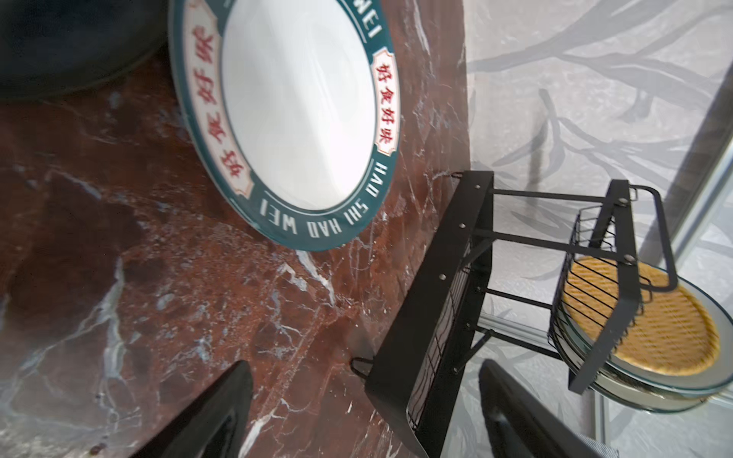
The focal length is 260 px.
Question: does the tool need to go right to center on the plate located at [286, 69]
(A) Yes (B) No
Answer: (B)

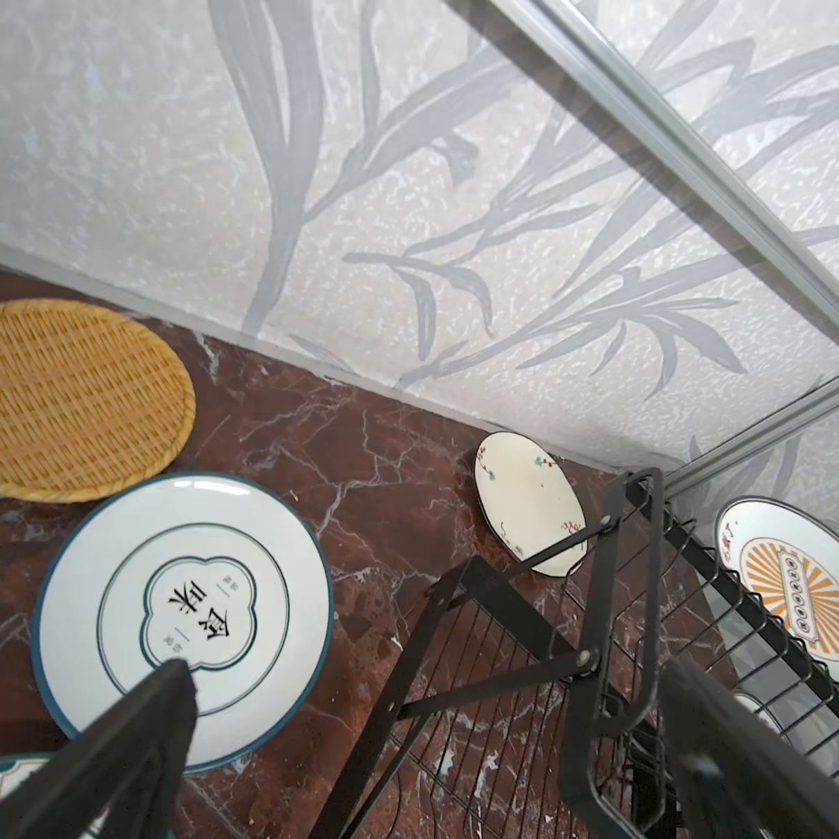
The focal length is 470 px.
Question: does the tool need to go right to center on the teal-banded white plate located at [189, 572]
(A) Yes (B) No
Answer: (B)

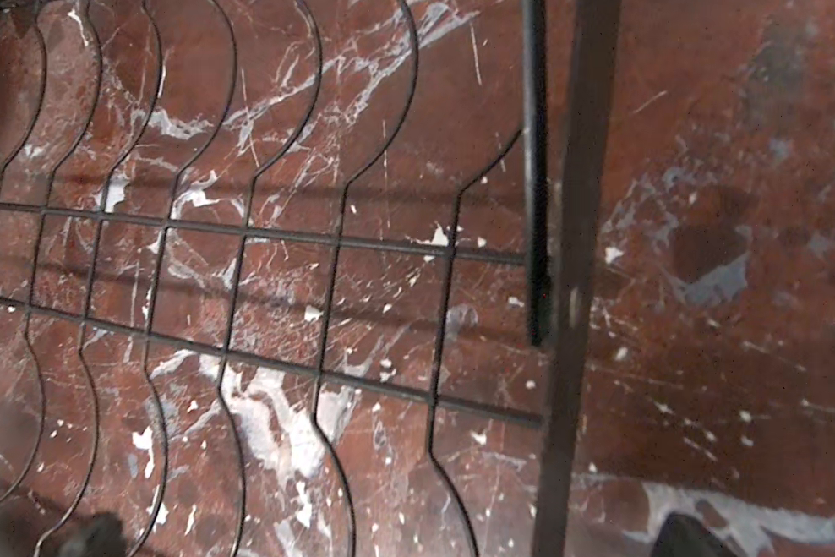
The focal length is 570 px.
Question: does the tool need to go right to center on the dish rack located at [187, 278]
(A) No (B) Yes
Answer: (A)

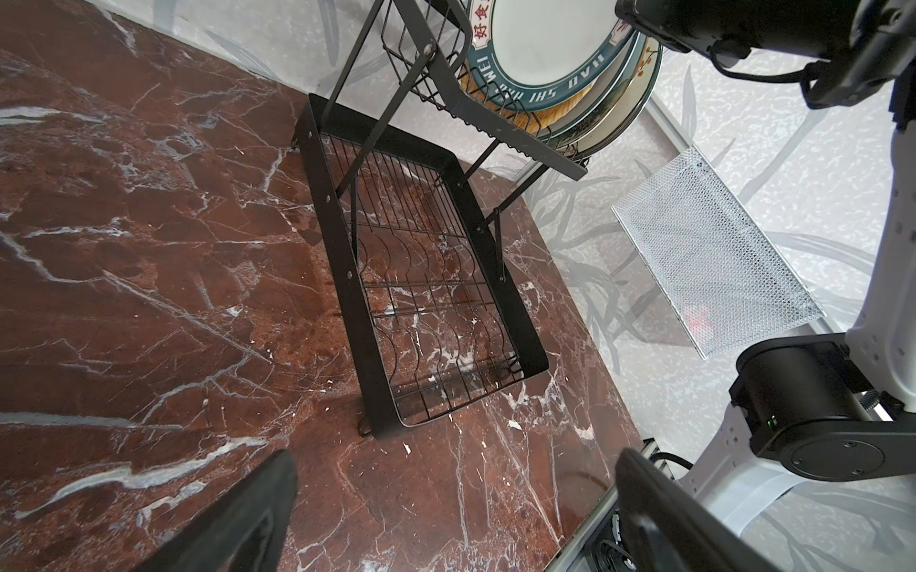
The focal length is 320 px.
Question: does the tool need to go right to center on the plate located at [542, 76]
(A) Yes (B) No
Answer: (A)

